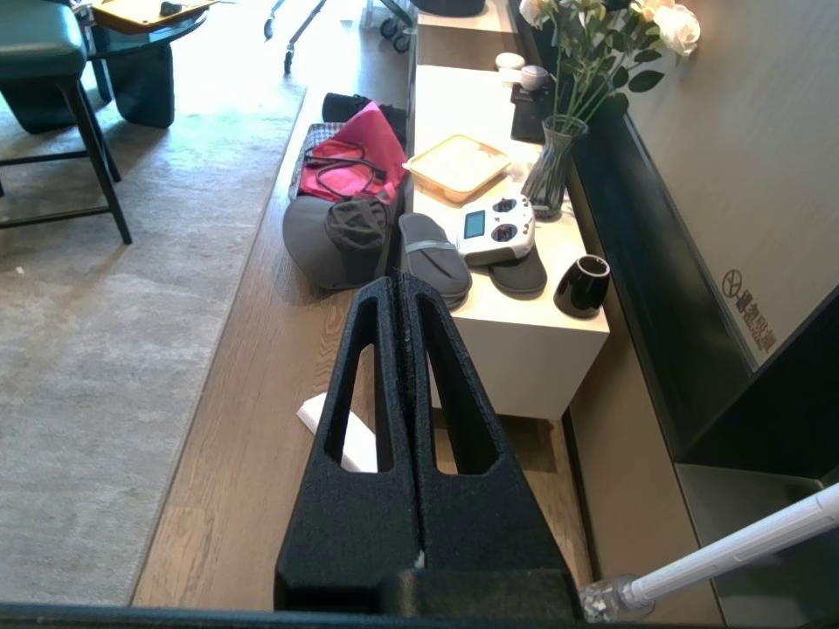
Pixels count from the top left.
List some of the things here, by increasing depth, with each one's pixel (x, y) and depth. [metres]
white flower: [679, 28], 0.991 m
black mug: [580, 293], 1.072 m
black slipper: [430, 257], 1.113 m
black slipper: [525, 278], 1.116 m
white remote controller: [502, 231], 1.152 m
glass flower vase: [544, 188], 1.281 m
yellow tray: [460, 166], 1.369 m
black cap: [339, 245], 1.568 m
red fabric bag: [365, 157], 1.878 m

